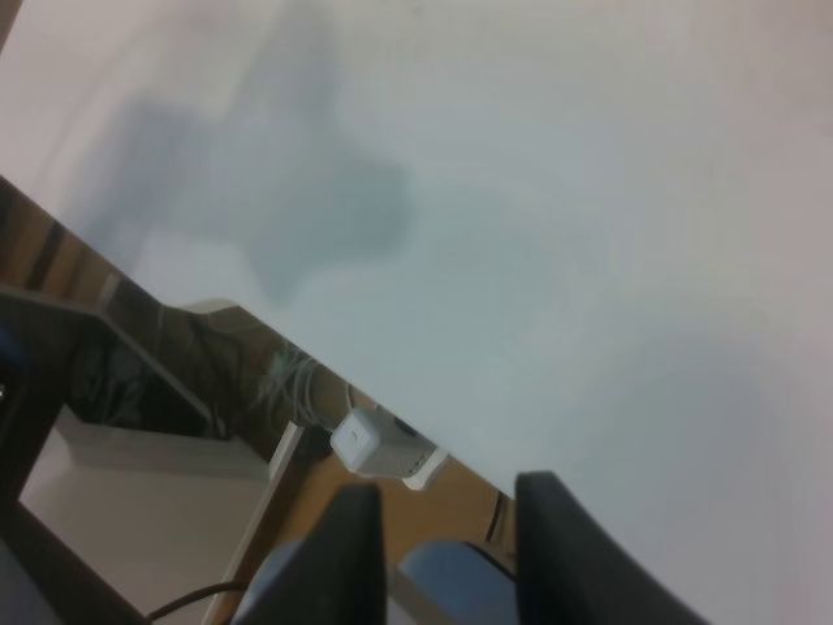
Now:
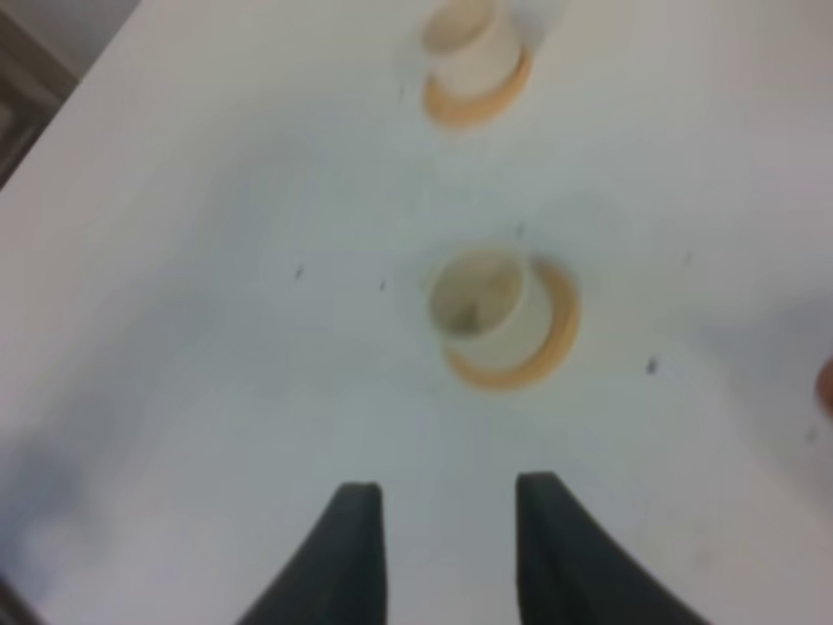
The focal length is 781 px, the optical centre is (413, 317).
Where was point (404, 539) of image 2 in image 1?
[554, 144]
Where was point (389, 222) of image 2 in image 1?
out of view
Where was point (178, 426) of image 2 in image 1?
[293, 77]
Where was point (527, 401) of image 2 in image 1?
out of view
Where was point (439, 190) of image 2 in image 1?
out of view
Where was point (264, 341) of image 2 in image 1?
out of view
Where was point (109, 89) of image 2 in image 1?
out of view
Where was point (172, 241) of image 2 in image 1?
out of view
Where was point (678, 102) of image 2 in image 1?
out of view
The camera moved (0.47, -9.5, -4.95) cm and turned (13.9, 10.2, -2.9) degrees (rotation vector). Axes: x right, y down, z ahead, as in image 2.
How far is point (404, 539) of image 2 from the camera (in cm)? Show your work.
Match in image 1: (554, 144)
Lens distortion: small
Corrected for the turn = (554, 144) rotated by (-13.9, -10.2, 2.9) degrees = (415, 341)
Disparity in y = 341 − 539 = -198 px
Pixels from centre = 341 − 317 = 24 px
Depth = (focal length × move down − pixels from centre × move ahead) ÷ disparity = (781 × (-9.5) − 24 × (-4.95)) ÷ (-198) = (-7419.5 − (-118.8)) ÷ (-198) = -7300.7 ÷ (-198) = 36.9 cm
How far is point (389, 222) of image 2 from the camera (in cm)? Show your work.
Match in image 1: out of view, so can't triangulate
Depth by eye ≈ 47.7 cm
